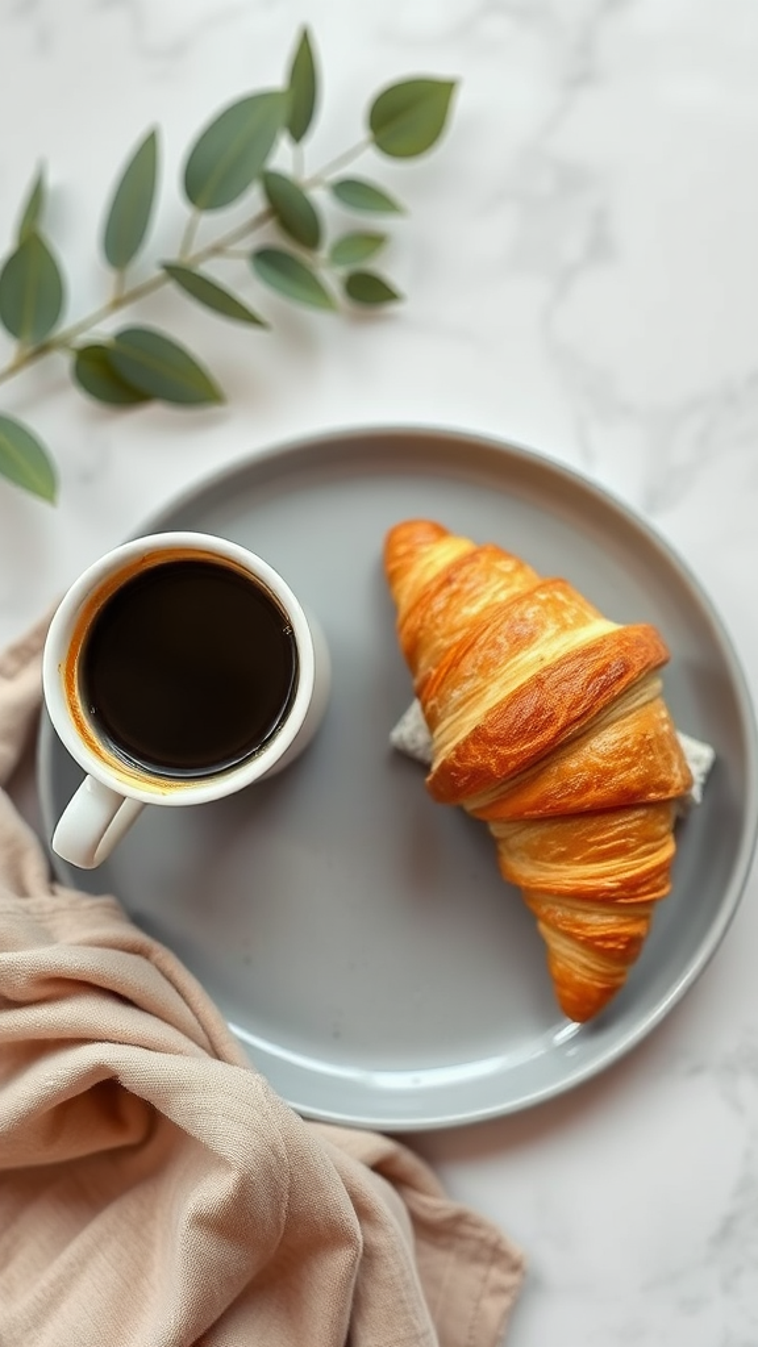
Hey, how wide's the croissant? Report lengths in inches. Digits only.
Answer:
2.9
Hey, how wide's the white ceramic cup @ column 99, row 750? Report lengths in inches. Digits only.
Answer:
3.0
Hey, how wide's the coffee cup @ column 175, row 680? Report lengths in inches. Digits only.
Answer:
3.3
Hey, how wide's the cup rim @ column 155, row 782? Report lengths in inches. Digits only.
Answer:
3.1
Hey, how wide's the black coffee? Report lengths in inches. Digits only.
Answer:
2.5
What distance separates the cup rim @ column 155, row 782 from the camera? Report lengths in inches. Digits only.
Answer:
18.1
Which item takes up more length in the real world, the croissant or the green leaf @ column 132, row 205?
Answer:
croissant
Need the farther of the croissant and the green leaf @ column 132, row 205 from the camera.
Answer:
green leaf
